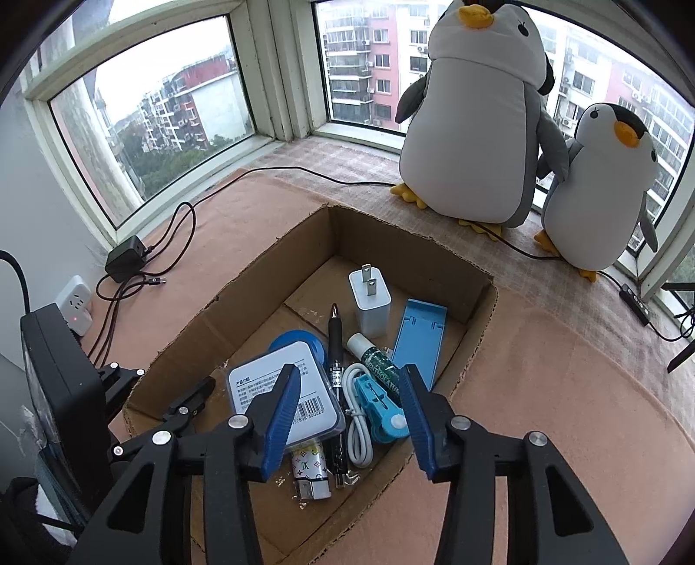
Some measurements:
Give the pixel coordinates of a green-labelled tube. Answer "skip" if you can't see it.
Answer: (378, 358)
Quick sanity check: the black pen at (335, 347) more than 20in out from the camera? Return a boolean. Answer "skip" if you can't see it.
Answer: false
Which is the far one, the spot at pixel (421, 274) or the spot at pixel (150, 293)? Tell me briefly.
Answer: Probably the spot at pixel (150, 293).
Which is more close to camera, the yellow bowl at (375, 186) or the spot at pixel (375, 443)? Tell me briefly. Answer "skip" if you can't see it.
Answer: skip
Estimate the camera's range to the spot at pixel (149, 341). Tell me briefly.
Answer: Roughly 9.6in.
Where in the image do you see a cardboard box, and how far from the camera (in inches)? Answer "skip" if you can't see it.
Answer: (269, 278), 8.9in
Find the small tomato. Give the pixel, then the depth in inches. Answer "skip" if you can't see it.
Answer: skip
